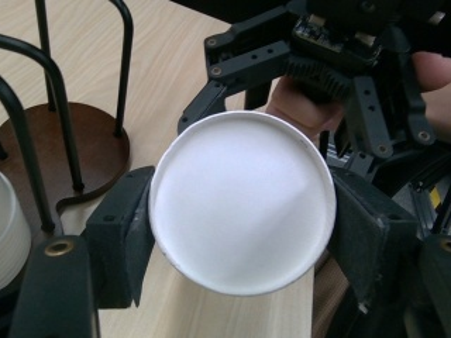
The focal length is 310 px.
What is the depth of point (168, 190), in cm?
8.6
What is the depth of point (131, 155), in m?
0.280
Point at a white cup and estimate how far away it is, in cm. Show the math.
Position in the image: (243, 199)
Edges: (150, 203), (334, 203)
Apparent size = 334 - 150 = 184 px
True size: about 5.1 cm
Depth = focal length * true size / apparent size = 310 * 5.1 / 184 = 8.6 cm
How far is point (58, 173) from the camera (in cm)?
23.6
